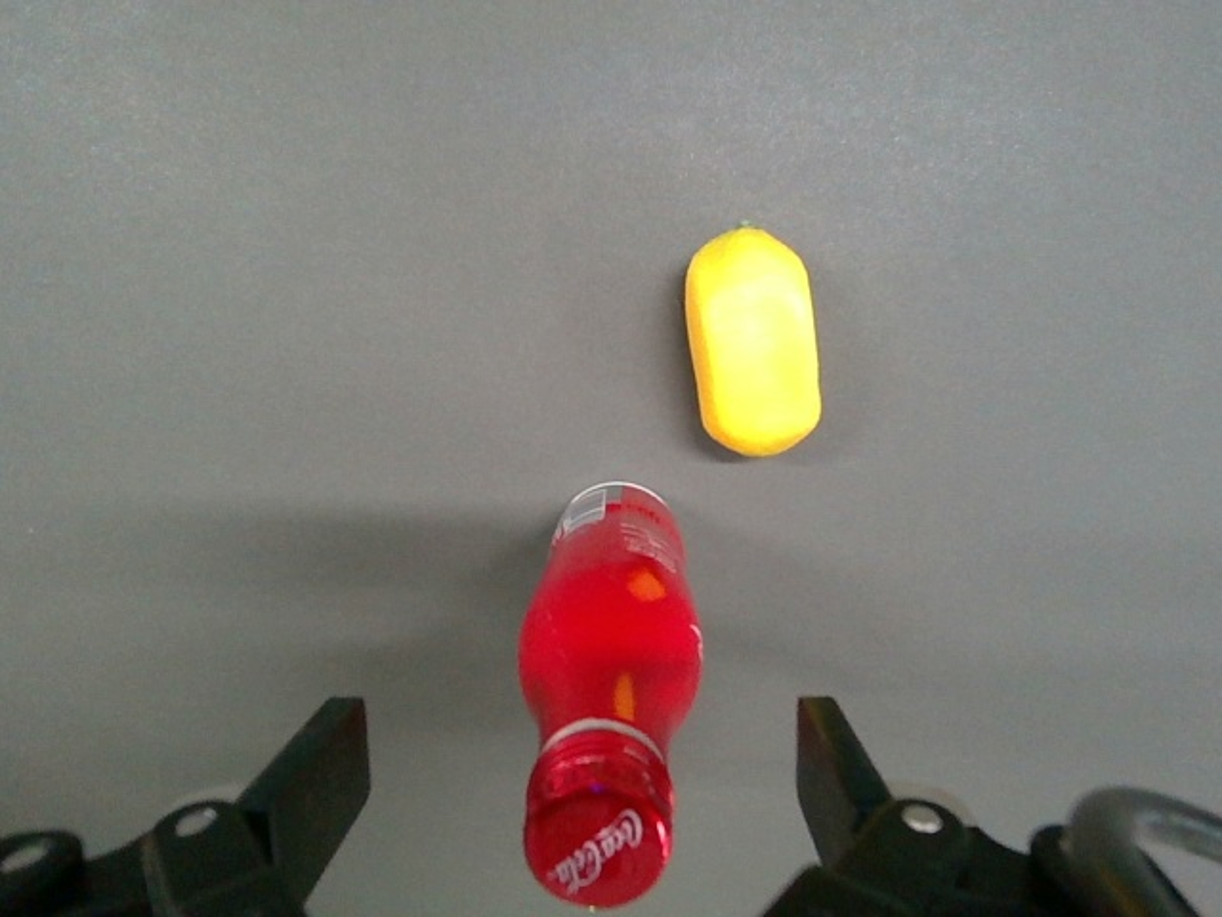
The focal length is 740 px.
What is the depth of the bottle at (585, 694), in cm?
18.3
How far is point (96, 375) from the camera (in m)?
0.297
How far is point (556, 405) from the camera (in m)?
0.299
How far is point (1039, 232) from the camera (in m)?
0.286
